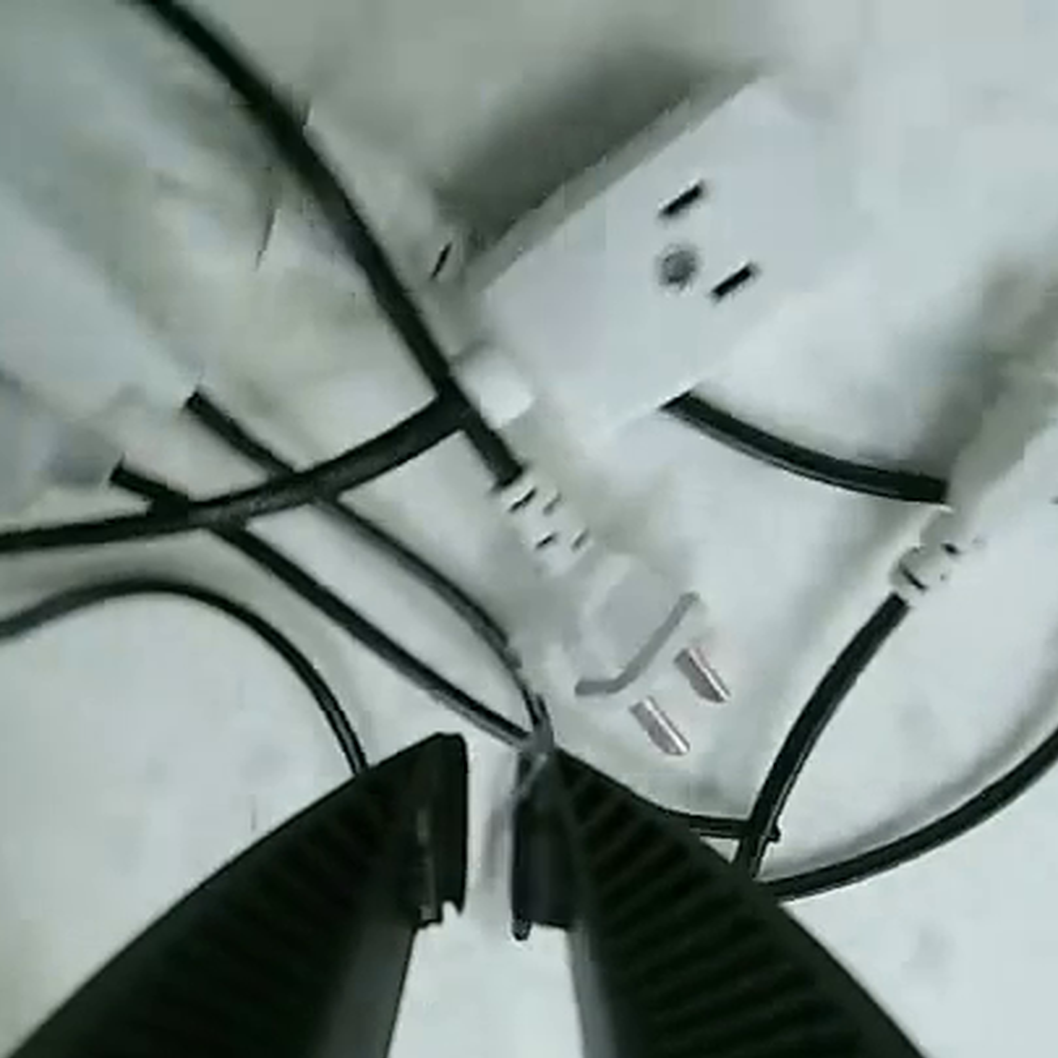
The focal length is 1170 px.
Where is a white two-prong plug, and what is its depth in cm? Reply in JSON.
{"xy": [623, 625], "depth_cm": 20.1}
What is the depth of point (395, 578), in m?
0.198
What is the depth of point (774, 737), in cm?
21.0
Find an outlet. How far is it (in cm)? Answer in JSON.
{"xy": [636, 280], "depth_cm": 16.5}
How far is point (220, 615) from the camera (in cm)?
20.0
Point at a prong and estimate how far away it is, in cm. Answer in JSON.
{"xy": [693, 664], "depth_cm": 20.3}
